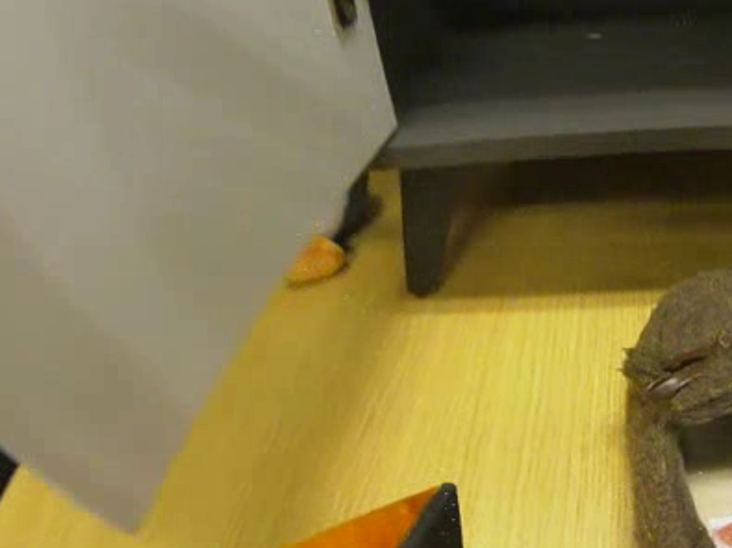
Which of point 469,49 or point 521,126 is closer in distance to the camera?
point 521,126

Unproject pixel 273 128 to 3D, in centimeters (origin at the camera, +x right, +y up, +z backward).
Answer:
(-3.6, 5.6, -20.5)

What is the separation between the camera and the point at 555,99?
1.003 ft

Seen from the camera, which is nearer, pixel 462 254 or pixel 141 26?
pixel 141 26

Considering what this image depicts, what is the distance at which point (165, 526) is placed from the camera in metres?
0.314

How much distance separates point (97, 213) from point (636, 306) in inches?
11.72

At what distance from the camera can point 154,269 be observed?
15.4cm

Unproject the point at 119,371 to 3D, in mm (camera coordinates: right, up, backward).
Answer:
(-64, -27, -139)

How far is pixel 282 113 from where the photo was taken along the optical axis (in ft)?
0.688

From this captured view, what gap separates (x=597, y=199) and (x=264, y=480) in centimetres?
32.9

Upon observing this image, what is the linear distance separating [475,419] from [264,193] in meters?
0.178

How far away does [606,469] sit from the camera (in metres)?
0.249

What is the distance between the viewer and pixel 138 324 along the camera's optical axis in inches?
5.78

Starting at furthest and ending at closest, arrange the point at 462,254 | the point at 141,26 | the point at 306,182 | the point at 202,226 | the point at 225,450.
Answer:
the point at 462,254 → the point at 225,450 → the point at 306,182 → the point at 202,226 → the point at 141,26

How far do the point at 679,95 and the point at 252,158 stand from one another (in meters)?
0.229

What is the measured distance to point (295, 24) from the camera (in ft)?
0.691

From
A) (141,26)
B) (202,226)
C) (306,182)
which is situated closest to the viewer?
(141,26)

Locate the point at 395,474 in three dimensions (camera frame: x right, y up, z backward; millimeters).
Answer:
(8, -116, -291)

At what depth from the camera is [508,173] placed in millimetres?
495

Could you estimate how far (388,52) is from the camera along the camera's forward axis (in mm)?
353

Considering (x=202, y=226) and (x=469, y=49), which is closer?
(x=202, y=226)

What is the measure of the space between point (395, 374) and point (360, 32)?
8.43 inches

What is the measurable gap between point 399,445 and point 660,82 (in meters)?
0.275
